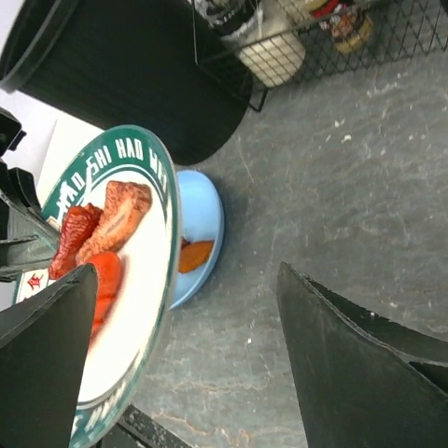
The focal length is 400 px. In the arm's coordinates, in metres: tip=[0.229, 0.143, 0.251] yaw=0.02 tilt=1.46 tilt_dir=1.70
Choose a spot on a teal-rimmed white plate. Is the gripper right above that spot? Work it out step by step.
Teal-rimmed white plate: pixel (124, 156)
Going straight down, the gripper lands at: (425, 364)
Gap right in the image ≈ -0.081 m
Gap up in the image ≈ 0.114 m
Image right, in the arm's axes = (cos(yaw), sin(yaw)) = (cos(0.02), sin(0.02)) = (1.000, 0.020)
Image up, in the arm's axes = (-sin(yaw), cos(yaw)) = (-0.020, 1.000)
Move = gap right * image right + gap up * image up = -0.081 * (1.000, 0.020) + 0.114 * (-0.020, 1.000) = (-0.083, 0.112) m
Target = tip + move = (0.229, 0.143) + (-0.083, 0.112) = (0.146, 0.255) m
Length of the move = sqrt((-0.083)^2 + 0.112^2) = 0.139 m
Lined up (within 0.02 m)? 0.139 >= 0.02, so no
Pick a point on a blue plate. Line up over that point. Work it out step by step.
Blue plate: pixel (202, 205)
Going straight down, the gripper lands at: (425, 364)
Gap right in the image ≈ -0.215 m
Gap up in the image ≈ 0.234 m
Image right, in the arm's axes = (cos(yaw), sin(yaw)) = (cos(0.02), sin(0.02)) = (1.000, 0.020)
Image up, in the arm's axes = (-sin(yaw), cos(yaw)) = (-0.020, 1.000)
Move = gap right * image right + gap up * image up = -0.215 * (1.000, 0.020) + 0.234 * (-0.020, 1.000) = (-0.220, 0.230) m
Target = tip + move = (0.229, 0.143) + (-0.220, 0.230) = (0.009, 0.373) m
Length of the move = sqrt((-0.220)^2 + 0.230^2) = 0.318 m
Lined up before the move (within 0.02 m)? 0.318 >= 0.02, so no
